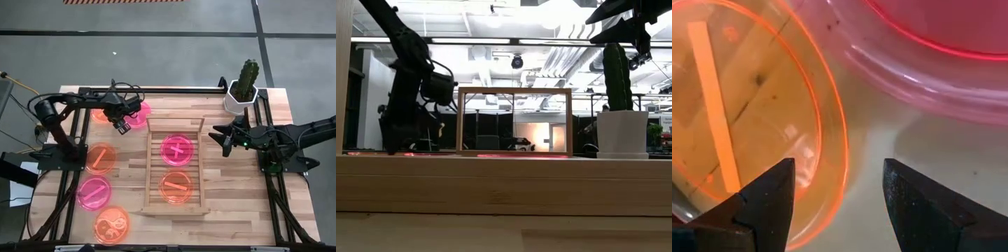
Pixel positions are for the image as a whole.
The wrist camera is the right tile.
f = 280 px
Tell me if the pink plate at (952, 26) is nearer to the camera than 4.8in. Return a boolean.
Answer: true
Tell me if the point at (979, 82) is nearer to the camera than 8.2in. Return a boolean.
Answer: true
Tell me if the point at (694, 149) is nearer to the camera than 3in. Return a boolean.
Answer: false
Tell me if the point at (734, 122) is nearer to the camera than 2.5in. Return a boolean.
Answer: false
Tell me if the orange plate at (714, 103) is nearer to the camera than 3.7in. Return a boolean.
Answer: false
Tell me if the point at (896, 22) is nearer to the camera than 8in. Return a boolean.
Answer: true
